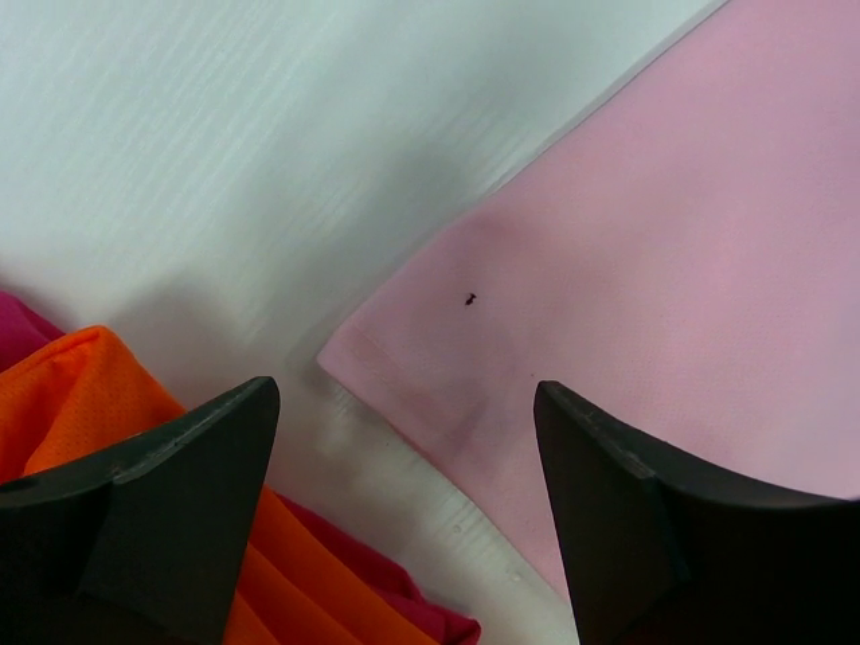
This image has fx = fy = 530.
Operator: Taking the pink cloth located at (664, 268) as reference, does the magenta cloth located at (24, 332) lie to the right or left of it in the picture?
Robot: Left
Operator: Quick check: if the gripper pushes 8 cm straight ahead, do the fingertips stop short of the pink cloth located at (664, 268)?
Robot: No
